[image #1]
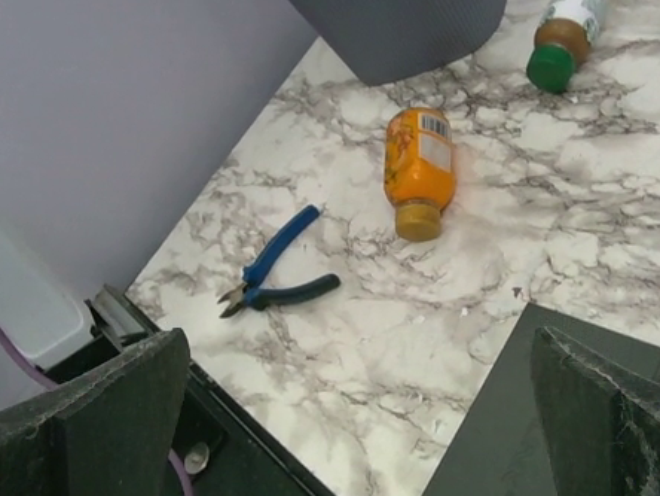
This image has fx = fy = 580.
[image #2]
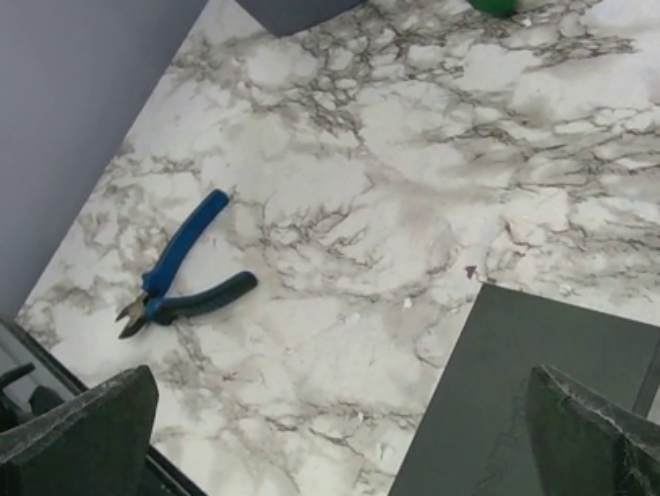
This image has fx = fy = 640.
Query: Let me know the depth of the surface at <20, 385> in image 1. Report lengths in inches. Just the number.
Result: 32.0
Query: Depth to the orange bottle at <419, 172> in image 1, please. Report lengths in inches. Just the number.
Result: 20.0
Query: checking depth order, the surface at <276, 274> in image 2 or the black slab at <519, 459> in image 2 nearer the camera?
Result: black slab at <519, 459> in image 2
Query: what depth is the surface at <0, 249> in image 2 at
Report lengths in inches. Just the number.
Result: 29.4
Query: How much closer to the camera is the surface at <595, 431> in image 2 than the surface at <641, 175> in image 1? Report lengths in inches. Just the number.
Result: 13.2
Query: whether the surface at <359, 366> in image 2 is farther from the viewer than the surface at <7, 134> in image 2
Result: nope
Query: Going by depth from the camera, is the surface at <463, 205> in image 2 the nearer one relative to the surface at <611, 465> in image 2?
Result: nope
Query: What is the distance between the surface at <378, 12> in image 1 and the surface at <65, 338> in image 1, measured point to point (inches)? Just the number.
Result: 17.0
